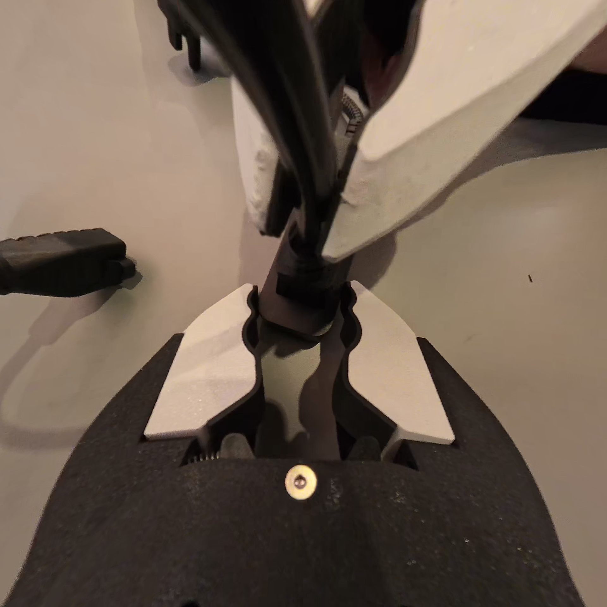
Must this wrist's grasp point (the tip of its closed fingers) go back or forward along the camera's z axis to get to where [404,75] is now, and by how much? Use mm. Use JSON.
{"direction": "back", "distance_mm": 102}

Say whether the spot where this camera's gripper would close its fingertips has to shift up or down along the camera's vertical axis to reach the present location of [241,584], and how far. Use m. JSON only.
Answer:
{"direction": "down", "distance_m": 0.050}

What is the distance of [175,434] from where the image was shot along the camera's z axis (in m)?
0.06

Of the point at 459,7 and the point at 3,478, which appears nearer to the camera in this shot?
the point at 459,7

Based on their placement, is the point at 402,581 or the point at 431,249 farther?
the point at 431,249

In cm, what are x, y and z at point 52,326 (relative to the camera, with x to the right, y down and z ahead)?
(-13.6, 1.3, 13.8)

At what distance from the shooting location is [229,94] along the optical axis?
183mm

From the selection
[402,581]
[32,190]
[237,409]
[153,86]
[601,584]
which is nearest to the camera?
[402,581]

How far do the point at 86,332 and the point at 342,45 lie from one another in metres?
0.17

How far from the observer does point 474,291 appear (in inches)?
5.99

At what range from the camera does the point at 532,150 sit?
0.18m

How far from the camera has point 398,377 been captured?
77 millimetres

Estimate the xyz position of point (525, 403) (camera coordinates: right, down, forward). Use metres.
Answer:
(0.119, 0.054, 0.137)

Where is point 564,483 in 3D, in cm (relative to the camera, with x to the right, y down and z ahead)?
(13.0, 9.0, 12.7)

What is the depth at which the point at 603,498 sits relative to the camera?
126 millimetres

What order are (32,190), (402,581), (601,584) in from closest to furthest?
(402,581)
(601,584)
(32,190)

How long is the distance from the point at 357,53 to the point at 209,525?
113mm

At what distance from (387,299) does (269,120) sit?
12.6 cm

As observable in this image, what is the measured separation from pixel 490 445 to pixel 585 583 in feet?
0.46

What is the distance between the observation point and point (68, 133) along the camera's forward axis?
170 millimetres

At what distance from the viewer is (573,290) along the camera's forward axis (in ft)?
0.51

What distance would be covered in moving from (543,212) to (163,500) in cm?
24.0

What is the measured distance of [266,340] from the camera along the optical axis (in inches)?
5.54

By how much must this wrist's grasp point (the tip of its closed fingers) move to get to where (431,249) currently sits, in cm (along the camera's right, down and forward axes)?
(8.1, -2.5, 1.4)

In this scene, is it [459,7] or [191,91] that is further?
[191,91]

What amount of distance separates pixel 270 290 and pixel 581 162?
0.24m

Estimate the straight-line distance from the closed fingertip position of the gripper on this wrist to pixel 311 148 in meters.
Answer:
0.10
